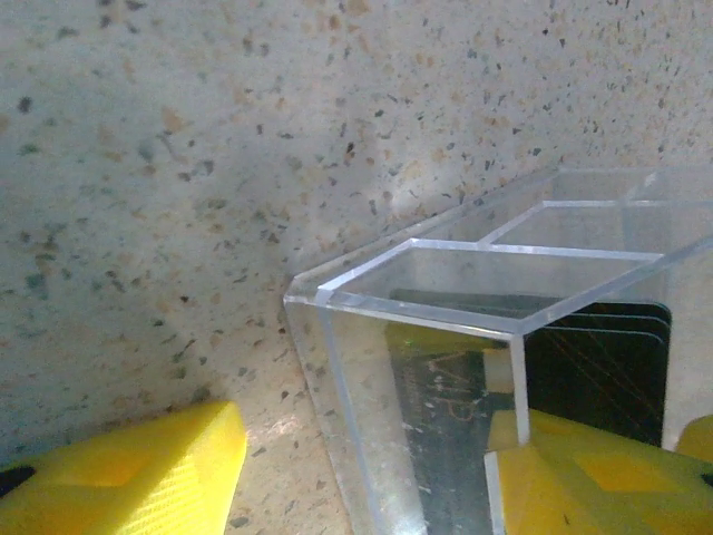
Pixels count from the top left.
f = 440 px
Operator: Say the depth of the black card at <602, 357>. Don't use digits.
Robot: Ten centimetres
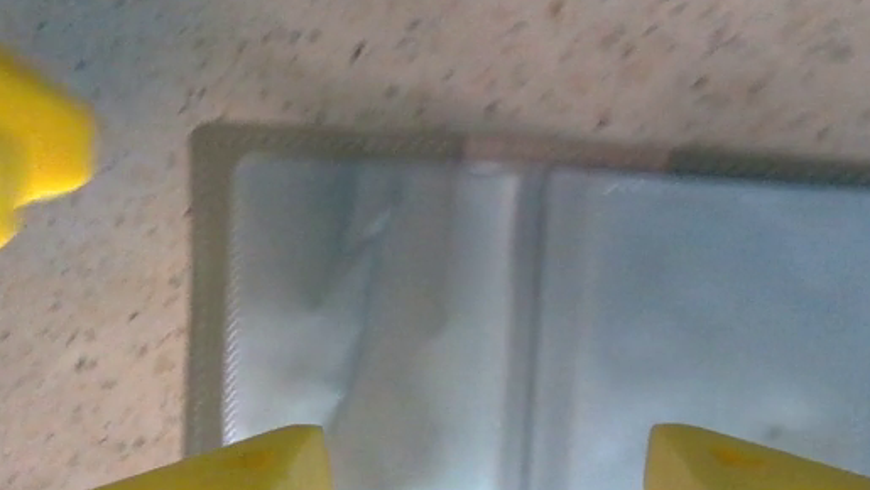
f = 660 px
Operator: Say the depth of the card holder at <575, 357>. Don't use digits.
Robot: Fourteen centimetres
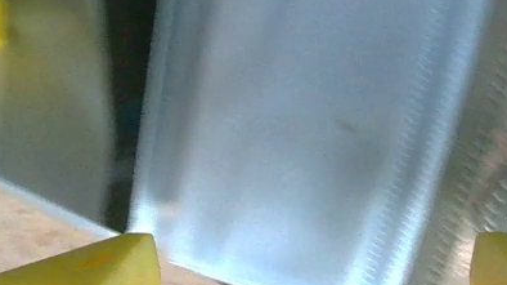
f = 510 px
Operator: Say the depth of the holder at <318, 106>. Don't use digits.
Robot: Thirteen centimetres
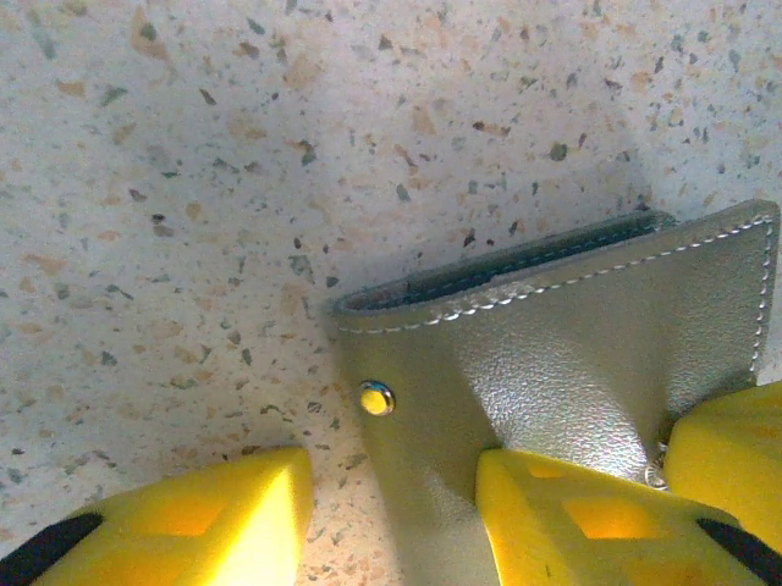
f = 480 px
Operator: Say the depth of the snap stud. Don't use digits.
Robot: Eight centimetres
